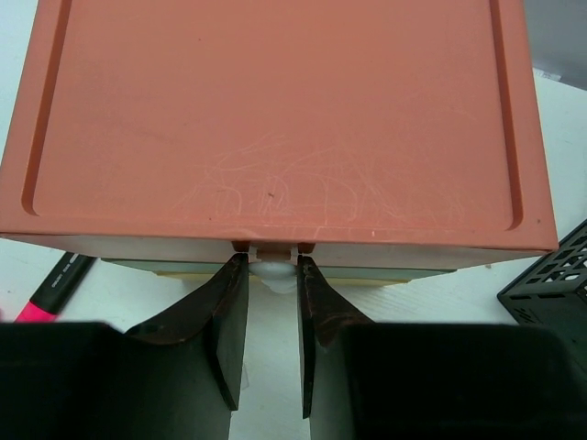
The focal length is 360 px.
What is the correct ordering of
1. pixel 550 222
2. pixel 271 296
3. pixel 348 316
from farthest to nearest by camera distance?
pixel 271 296 → pixel 550 222 → pixel 348 316

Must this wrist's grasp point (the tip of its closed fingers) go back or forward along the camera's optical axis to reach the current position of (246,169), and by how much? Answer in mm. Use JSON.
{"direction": "back", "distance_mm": 29}

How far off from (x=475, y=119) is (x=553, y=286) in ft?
0.677

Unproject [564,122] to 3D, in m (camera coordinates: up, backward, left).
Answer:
(0.104, -0.365, -0.285)

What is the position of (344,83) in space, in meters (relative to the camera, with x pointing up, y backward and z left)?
(0.049, -0.127, -0.020)

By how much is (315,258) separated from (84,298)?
10.53 inches

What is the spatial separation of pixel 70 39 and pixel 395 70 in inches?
4.72

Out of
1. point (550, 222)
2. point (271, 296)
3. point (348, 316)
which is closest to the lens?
point (348, 316)

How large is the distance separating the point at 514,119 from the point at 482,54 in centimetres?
2.8

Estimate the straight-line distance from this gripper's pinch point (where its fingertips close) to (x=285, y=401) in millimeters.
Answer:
207

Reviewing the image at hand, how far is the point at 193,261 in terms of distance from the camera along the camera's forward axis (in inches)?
7.17

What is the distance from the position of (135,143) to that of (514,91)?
0.437 ft

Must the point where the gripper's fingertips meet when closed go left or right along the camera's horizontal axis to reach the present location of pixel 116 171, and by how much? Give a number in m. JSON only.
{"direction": "left", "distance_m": 0.052}

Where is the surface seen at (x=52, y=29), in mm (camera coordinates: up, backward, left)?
(70, -129, 84)

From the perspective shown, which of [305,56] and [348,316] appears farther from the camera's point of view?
[305,56]

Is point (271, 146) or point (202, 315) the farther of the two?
point (271, 146)

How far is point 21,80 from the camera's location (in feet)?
0.412

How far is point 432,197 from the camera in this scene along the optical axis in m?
0.117

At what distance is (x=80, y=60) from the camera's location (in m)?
0.130

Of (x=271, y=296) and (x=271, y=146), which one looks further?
(x=271, y=296)

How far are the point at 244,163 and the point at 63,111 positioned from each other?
0.067 meters

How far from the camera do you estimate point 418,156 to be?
0.121m

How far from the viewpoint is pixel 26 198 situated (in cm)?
11.7

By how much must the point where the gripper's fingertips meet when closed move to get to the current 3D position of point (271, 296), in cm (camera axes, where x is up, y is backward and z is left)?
(-4.9, -17.6, 0.8)

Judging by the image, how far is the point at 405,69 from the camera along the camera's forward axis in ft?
0.420

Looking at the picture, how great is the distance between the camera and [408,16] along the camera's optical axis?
0.436 feet

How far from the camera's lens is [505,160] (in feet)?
0.394
